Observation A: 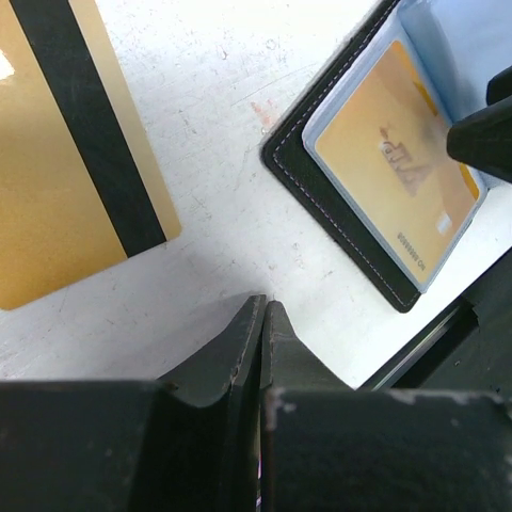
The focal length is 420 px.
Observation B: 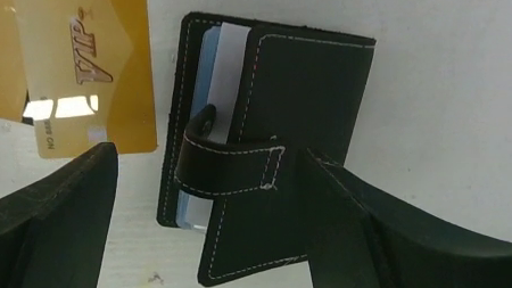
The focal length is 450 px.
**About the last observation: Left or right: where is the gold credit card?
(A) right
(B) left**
B

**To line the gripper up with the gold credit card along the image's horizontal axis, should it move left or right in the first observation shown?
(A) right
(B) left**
B

